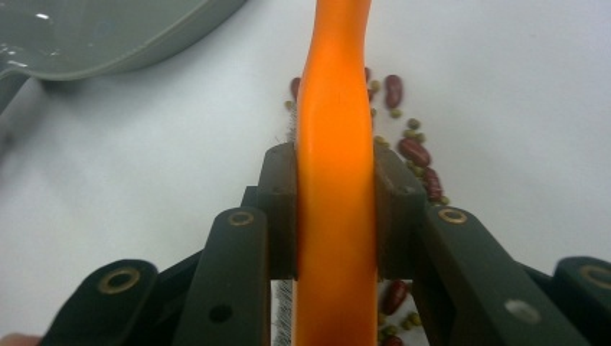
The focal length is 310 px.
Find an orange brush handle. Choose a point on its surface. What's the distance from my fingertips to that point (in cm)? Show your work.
Where the fingertips would meet: at (329, 191), depth ≈ 11.2 cm
Orange brush handle: at (333, 299), depth ≈ 8.0 cm
Ahead = object depth − fingertip depth = 8.0 − 11.2 = -3.2 cm
Right of the fingertips ≈ -0.1 cm
Down from the fingertips ≈ 2.6 cm
Straight-line distance = √(ahead² + right² + down²) = √((-3.2)² + (-0.1)² + 2.6²) = 4.1 cm
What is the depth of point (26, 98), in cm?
21.4
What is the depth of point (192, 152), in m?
0.175
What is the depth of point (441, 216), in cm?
7.1
